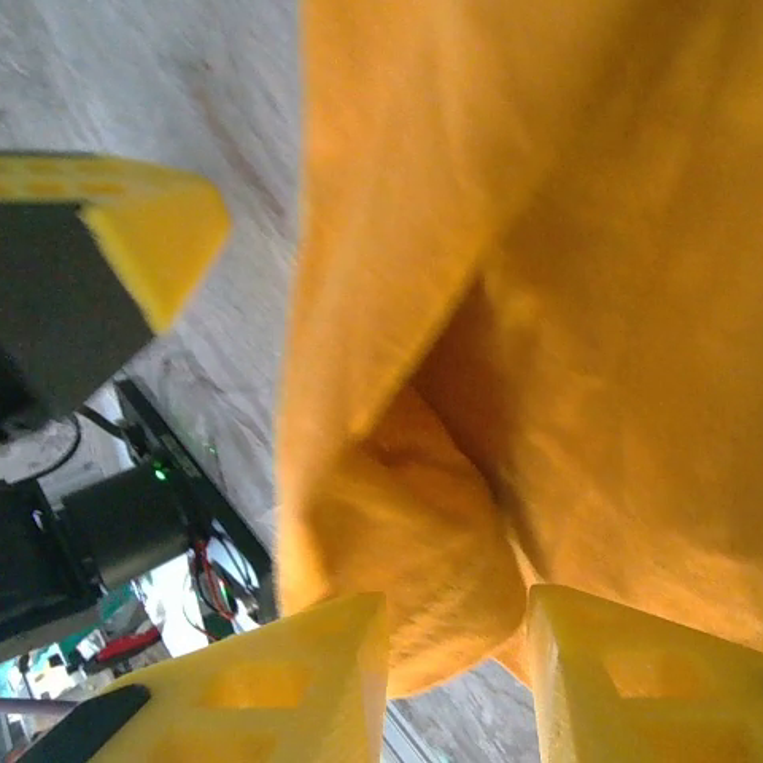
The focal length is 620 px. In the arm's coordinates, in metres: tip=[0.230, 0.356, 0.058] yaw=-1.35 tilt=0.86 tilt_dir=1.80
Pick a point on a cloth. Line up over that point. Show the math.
Cloth: pixel (625, 337)
Where the gripper would land: (600, 519)
Offset right in the image ≈ 0.000 m
Offset up in the image ≈ 0.036 m
Image right, in the arm's axes = (cos(yaw), sin(yaw)) = (cos(-1.35), sin(-1.35)) = (0.219, -0.976)
Image up, in the arm's axes = (-sin(yaw), cos(yaw)) = (0.976, 0.219)
Move = offset right * image right + offset up * image up = 0.000 * (0.219, -0.976) + 0.036 * (0.976, 0.219) = (0.035, 0.008) m
Goal = tip + move = (0.230, 0.356) + (0.035, 0.008) = (0.265, 0.364) m
Length of the move = sqrt(0.035^2 + 0.008^2) = 0.036 m
Lined up to begin with (within 0.02 m)? 0.036 >= 0.02, so no
